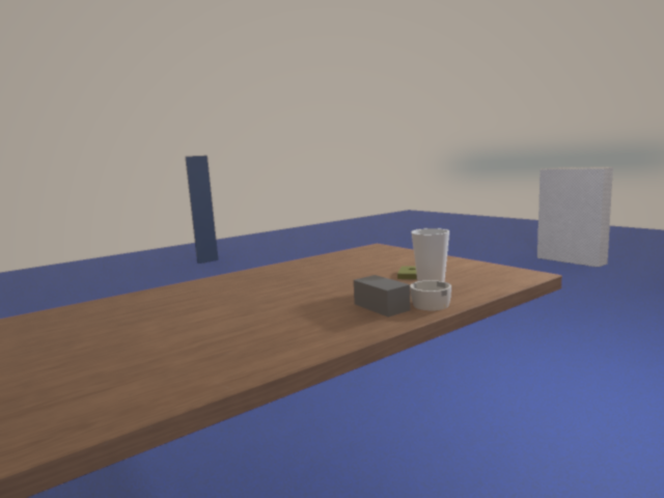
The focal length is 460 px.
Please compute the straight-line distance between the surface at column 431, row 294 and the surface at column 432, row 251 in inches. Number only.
5.3

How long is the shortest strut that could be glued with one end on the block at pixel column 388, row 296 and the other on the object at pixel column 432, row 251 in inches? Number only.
4.1

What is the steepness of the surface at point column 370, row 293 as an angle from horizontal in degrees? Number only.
90

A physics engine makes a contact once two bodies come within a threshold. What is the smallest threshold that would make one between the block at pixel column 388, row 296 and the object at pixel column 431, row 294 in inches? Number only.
0.5

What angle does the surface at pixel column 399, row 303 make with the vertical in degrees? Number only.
0

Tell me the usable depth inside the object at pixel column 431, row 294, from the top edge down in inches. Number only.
1.3

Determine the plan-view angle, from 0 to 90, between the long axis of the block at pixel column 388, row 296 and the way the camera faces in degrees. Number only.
33

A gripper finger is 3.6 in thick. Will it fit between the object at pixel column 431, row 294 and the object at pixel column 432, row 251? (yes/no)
No

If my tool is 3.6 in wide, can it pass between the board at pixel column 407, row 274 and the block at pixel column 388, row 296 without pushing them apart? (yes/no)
Yes

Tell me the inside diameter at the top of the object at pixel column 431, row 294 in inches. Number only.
2.4

